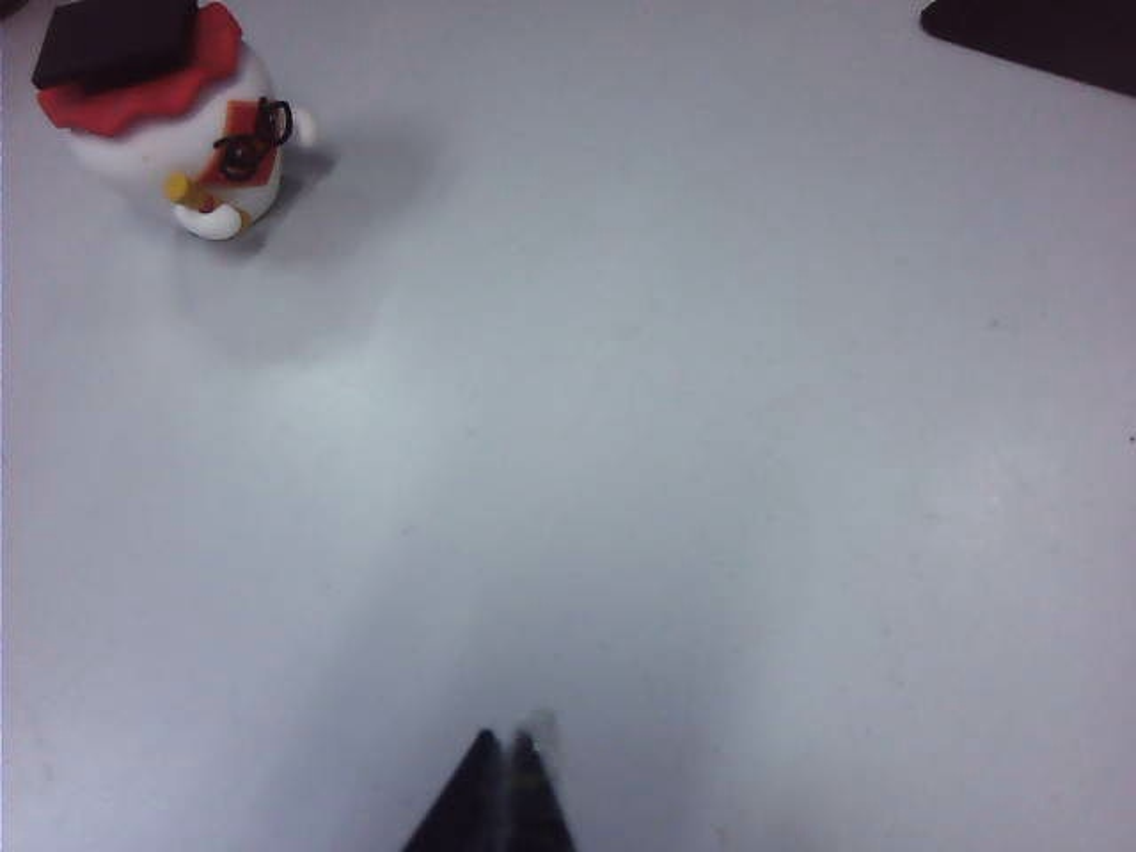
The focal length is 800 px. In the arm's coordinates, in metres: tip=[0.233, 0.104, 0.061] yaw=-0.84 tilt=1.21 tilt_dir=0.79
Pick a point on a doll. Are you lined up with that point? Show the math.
Doll: pixel (169, 116)
Where the gripper would land, going straight down: (572, 826)
Offset right in the picture ≈ -0.093 m
Offset up in the picture ≈ 0.145 m
Picture right, in the arm's axes = (cos(yaw), sin(yaw)) = (cos(-0.84), sin(-0.84)) = (0.667, -0.745)
Picture up, in the arm's axes = (-sin(yaw), cos(yaw)) = (0.745, 0.667)
Move = offset right * picture right + offset up * picture up = -0.093 * (0.667, -0.745) + 0.145 * (0.745, 0.667) = (0.046, 0.166) m
New position = tip + move = (0.233, 0.104) + (0.046, 0.166) = (0.279, 0.270) m
Length of the move = sqrt(0.046^2 + 0.166^2) = 0.172 m
Lined up (within 0.02 m)? 0.172 >= 0.02, so no
